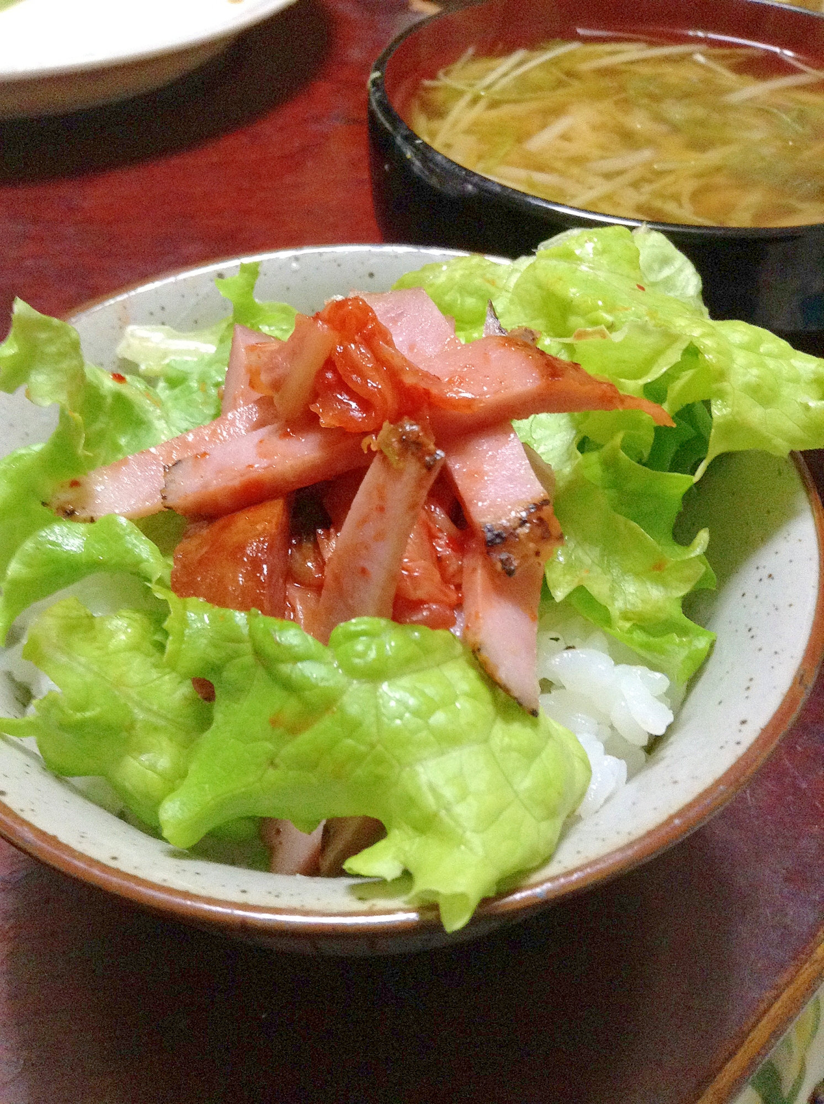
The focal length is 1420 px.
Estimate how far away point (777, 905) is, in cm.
24.1
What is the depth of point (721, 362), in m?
0.236
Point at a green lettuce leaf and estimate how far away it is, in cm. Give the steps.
Location: (371, 748)
Opposite edges: (169, 659), (563, 818)
Apparent size = √((563 − 169)² + (818 − 659)²) = 425 px
Real size ≈ 5.9 cm
Depth = focal length × real size / apparent size = 1420 × 5.9 / 425 = 19.7 cm
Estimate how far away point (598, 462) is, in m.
0.240
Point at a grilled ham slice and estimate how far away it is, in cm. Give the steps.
Location: (379, 527)
Opposite edges: (324, 642), (419, 426)
Apparent size = √((419 − 324)² + (642 − 426)²) = 236 px
Real size ≈ 3.4 cm
Depth = focal length × real size / apparent size = 1420 × 3.4 / 236 = 20.5 cm
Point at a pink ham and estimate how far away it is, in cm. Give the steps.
Location: (516, 387)
Opposite edges: (432, 387), (662, 407)
Apparent size = √((662 − 432)² + (407 − 387)²) = 231 px
Real size ≈ 3.6 cm
Depth = focal length × real size / apparent size = 1420 × 3.6 / 231 = 22.1 cm
